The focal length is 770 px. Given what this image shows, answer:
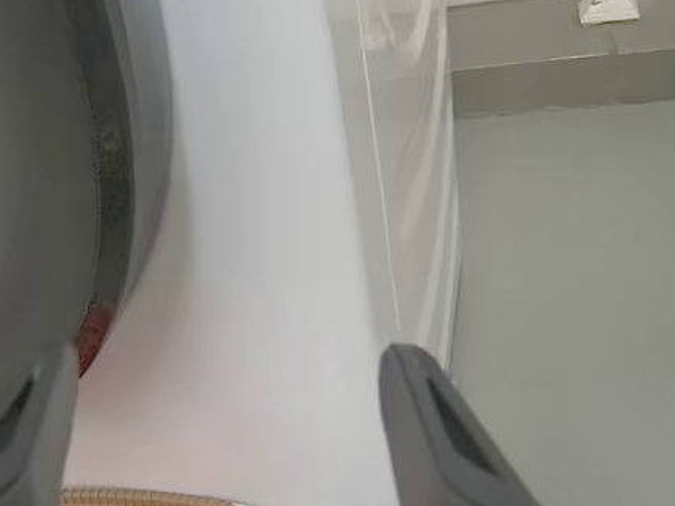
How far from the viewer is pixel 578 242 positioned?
926mm

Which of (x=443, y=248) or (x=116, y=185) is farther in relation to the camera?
(x=443, y=248)

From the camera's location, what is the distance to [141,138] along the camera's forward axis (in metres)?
0.30

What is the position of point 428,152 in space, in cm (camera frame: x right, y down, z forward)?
(6.4, -7.4, 59.7)

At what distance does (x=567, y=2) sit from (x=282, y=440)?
1075 mm

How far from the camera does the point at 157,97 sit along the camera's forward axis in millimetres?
310

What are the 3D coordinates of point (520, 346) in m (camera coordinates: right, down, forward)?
(0.175, 0.093, 0.788)

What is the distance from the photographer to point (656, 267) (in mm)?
872

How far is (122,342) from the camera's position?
1.372ft

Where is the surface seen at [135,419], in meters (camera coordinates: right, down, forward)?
(-0.125, 0.103, 0.455)

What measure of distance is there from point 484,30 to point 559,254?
1.678 ft

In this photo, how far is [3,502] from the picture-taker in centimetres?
7.9

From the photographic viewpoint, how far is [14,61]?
0.28m

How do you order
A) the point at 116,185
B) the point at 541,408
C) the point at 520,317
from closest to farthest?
the point at 116,185 → the point at 541,408 → the point at 520,317

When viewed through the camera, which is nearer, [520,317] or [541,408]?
[541,408]

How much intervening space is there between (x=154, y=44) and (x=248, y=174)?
0.234ft

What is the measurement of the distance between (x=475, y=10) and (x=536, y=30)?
0.15m

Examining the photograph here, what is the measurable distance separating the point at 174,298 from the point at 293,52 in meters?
0.15

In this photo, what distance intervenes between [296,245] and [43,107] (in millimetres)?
132

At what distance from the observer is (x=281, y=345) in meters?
0.40

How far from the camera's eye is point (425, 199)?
22.73 inches

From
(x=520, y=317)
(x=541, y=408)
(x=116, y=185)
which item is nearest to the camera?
(x=116, y=185)
